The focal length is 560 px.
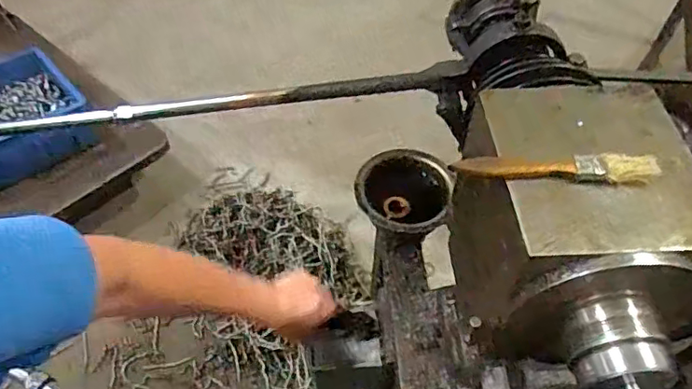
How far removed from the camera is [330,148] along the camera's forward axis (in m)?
2.17

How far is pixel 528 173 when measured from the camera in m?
0.43

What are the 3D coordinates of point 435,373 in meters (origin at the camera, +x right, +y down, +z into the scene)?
(0.105, 0.209, 0.657)

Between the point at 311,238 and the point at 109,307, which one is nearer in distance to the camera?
the point at 109,307

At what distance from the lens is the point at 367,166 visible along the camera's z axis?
2.583 feet

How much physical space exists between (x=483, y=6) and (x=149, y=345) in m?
1.19

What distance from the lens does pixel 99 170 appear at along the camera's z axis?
1.56 meters

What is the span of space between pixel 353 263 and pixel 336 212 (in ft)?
0.91

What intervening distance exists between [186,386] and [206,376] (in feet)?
0.17

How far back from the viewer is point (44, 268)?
0.36 metres

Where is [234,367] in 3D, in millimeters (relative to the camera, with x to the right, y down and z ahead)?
(-276, 427, 1399)

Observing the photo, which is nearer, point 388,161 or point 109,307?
point 109,307

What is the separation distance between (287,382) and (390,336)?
74.1cm

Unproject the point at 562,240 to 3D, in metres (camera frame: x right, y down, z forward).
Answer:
(0.153, 0.032, 0.399)

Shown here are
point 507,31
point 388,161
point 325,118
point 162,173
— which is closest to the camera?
point 507,31

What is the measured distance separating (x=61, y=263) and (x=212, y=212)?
1326 millimetres

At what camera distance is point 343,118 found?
2052 mm

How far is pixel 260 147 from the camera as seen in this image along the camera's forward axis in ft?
7.05

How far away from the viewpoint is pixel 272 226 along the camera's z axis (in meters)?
1.51

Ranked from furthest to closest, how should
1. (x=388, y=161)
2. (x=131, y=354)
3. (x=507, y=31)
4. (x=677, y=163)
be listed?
1. (x=131, y=354)
2. (x=388, y=161)
3. (x=507, y=31)
4. (x=677, y=163)

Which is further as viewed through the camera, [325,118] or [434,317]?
[325,118]

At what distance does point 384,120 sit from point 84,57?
4.448 feet

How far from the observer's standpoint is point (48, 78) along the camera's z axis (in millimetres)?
1553
